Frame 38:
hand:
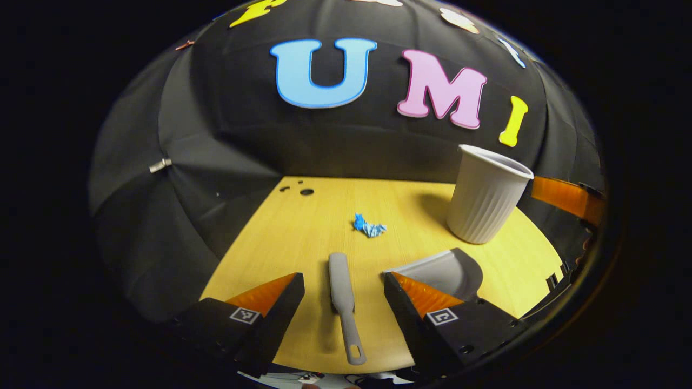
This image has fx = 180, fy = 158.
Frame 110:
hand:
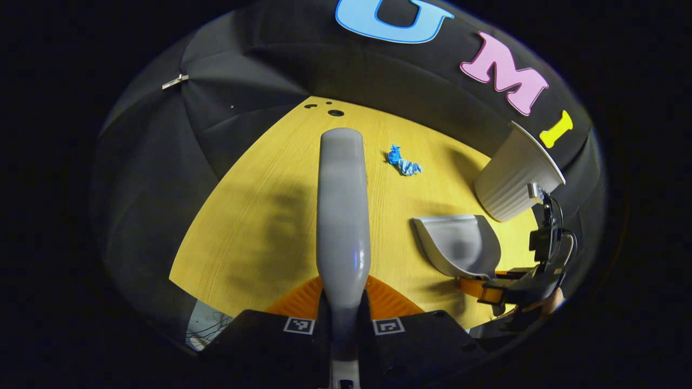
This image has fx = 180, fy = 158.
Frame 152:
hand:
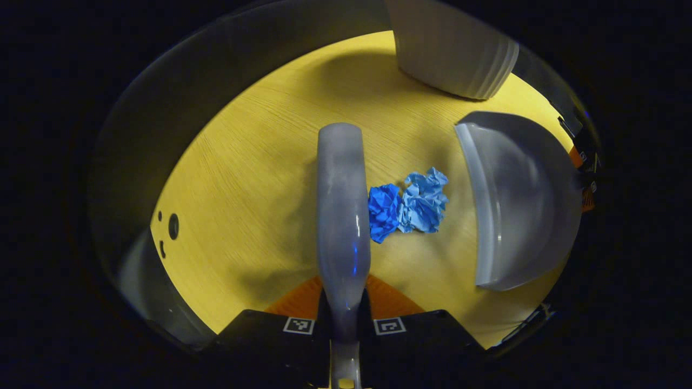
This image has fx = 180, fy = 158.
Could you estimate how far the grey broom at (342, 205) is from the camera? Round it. about 11 cm
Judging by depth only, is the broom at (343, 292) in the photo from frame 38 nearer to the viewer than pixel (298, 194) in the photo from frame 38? yes
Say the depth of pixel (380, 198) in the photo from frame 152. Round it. about 14 cm
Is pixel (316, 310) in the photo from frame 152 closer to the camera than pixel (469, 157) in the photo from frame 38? yes
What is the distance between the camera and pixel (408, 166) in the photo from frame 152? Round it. about 17 cm
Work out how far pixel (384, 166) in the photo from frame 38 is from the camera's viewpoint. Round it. about 66 cm
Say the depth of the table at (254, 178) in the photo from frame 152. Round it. about 19 cm
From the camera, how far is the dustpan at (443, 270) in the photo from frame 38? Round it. about 31 cm
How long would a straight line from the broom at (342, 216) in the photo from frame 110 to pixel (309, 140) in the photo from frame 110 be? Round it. about 35 cm
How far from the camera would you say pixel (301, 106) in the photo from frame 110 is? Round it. about 52 cm
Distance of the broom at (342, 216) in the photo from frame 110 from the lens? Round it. about 11 cm
